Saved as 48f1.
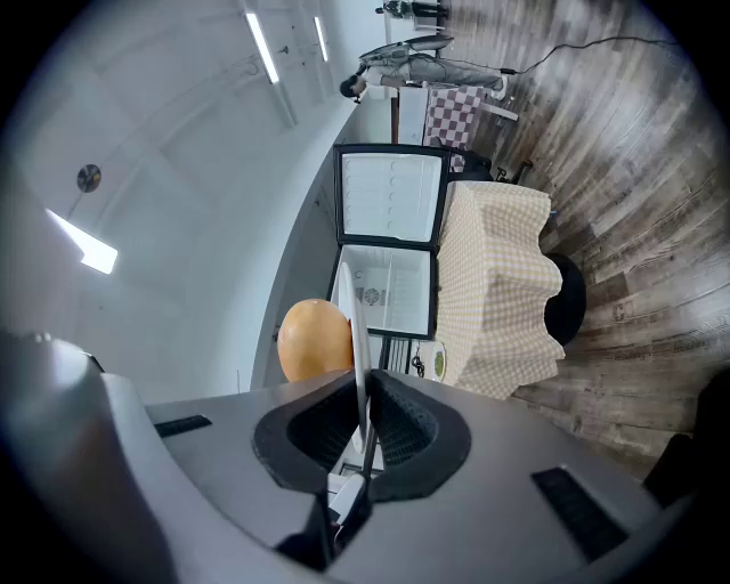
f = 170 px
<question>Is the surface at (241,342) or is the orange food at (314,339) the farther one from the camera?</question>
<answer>the surface at (241,342)</answer>
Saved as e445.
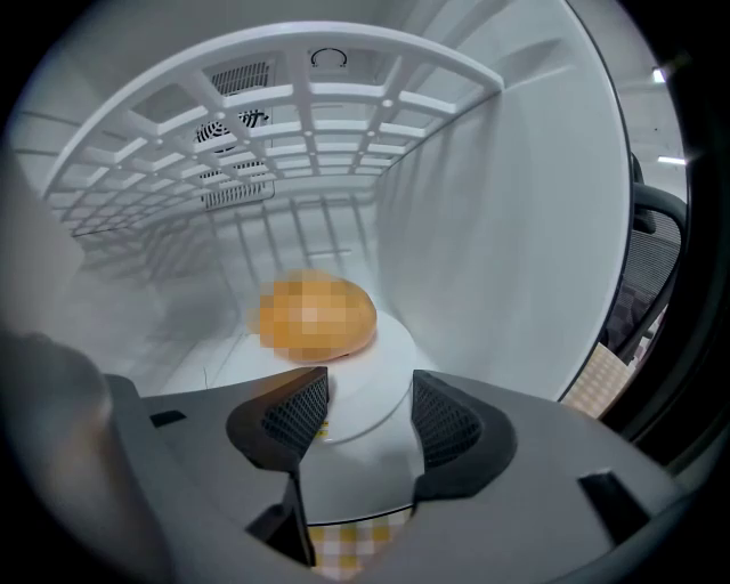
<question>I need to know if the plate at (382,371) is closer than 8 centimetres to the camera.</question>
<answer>no</answer>
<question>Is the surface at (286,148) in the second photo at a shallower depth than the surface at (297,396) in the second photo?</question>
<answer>no</answer>
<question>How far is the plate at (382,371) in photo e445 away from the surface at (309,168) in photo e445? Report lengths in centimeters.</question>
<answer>18.2 centimetres</answer>
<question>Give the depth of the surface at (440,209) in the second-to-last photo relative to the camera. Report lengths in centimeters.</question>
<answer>61.9 centimetres</answer>
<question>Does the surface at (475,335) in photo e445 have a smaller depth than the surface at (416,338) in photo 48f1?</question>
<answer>yes</answer>
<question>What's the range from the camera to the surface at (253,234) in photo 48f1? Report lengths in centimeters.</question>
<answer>197.9 centimetres</answer>
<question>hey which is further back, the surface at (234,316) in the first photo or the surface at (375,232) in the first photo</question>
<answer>the surface at (234,316) in the first photo</answer>
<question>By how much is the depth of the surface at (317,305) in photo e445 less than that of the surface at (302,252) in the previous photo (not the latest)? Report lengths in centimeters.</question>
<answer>314.9 centimetres</answer>
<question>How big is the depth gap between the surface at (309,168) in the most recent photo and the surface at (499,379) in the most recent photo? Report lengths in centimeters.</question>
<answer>6.9 centimetres</answer>
